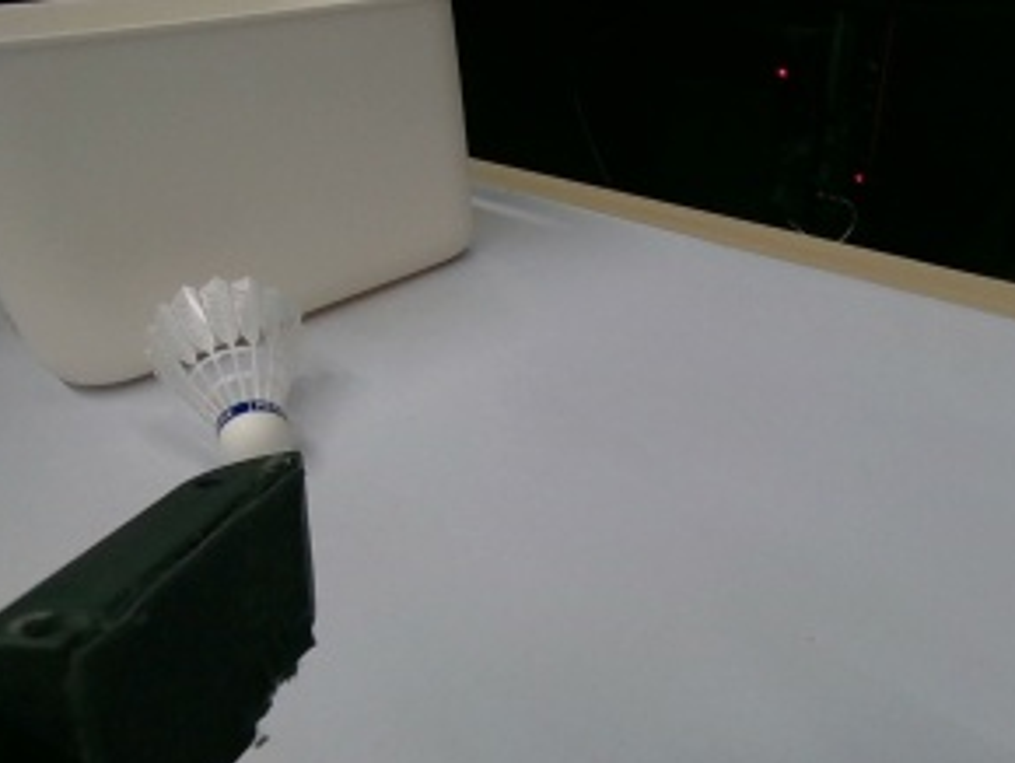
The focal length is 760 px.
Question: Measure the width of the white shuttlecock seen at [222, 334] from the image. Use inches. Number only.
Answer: 2.2

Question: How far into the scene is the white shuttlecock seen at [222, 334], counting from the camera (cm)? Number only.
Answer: 30.7

